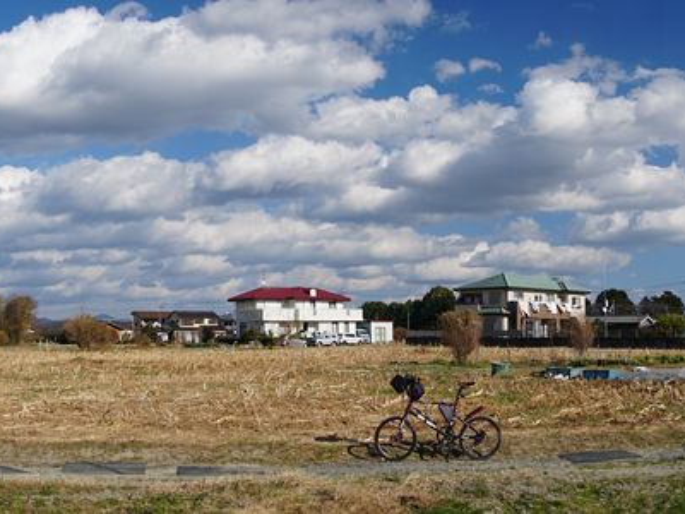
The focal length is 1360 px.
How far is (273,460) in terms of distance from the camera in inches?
682

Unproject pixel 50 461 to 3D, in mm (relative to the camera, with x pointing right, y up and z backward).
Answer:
(-3617, -2575, -16770)

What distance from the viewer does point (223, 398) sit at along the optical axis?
2853 centimetres

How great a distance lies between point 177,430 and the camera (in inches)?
818

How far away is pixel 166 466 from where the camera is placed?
54.3 ft

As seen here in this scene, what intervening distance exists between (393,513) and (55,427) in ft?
31.9

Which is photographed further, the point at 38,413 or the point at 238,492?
the point at 38,413

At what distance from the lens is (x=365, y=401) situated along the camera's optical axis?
27.7 meters

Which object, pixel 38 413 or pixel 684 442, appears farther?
pixel 38 413

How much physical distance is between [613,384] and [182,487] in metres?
20.3

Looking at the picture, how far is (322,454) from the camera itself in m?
17.9

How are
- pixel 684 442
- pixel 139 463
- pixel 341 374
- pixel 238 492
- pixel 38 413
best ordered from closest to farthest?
pixel 238 492 < pixel 139 463 < pixel 684 442 < pixel 38 413 < pixel 341 374

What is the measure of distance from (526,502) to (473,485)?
1.03 m

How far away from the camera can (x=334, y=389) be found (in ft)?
108

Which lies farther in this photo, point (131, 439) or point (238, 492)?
point (131, 439)

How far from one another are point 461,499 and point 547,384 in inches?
822

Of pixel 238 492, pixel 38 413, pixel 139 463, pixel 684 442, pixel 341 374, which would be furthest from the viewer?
pixel 341 374

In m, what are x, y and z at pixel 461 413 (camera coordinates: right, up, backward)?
(2.10, -2.90, -26.25)

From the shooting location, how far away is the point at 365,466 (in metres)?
16.8

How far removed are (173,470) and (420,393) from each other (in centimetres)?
335

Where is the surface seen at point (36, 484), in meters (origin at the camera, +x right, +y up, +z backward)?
(-3.28, -2.48, -14.52)

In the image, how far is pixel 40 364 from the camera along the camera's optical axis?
51754mm

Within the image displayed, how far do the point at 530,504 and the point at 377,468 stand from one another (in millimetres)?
3350
